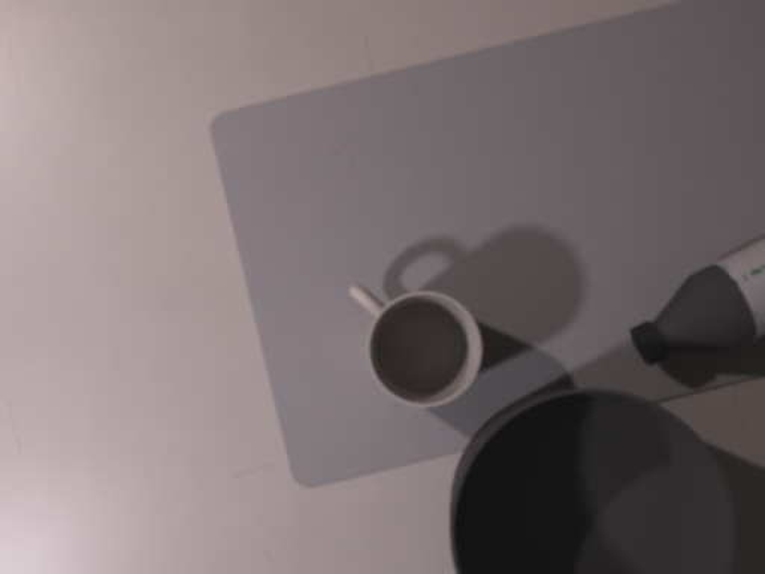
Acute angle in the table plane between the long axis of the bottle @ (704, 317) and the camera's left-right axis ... 26°
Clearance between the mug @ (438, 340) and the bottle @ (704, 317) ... 11.4 cm
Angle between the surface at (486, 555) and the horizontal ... 0°
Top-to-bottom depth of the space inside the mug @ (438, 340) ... 7.5 cm
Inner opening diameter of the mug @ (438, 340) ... 7.3 cm
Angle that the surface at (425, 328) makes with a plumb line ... 90°
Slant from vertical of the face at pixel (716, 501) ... 4°
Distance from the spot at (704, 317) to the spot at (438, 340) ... 18.9 cm
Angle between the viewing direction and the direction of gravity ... 3°
